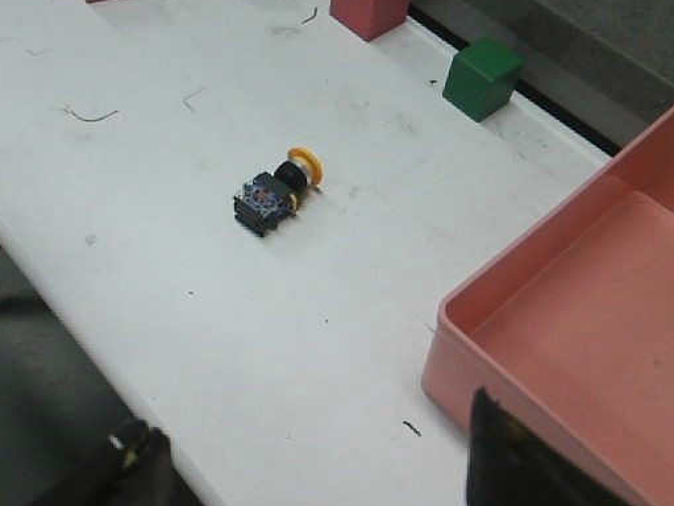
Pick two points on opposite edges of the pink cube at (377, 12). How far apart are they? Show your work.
True size ≈ 7.8 cm
Edge pixels: (331, 12), (406, 12)
Size in pixels = 406 − 331 = 75 px
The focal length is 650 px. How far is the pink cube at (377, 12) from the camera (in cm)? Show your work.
Depth = focal length × true size / size in pixels = 650 × 7.8 / 75 = 67.6 cm
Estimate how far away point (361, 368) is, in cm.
47.1
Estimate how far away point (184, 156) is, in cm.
57.3
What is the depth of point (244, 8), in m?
0.70
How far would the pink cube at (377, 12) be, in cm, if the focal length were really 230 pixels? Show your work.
Depth = focal length × true size / size in pixels = 230 × 7.8 / 75 = 23.9 cm
